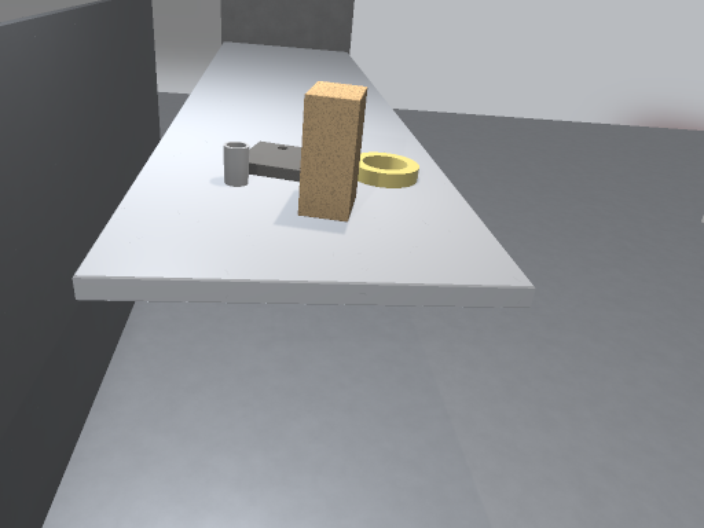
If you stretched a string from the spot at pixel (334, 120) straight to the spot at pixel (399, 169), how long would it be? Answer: 234 mm
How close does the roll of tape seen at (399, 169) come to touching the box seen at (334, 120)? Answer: 64 mm
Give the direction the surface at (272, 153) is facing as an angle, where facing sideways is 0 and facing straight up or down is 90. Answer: 89 deg
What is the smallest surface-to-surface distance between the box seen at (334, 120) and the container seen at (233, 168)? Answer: 95 mm
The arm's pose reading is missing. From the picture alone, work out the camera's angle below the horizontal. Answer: 27 deg
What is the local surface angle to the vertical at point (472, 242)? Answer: 90 deg
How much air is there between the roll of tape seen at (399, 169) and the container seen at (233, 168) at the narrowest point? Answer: 173 mm
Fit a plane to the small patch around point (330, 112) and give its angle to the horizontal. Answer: 90 deg
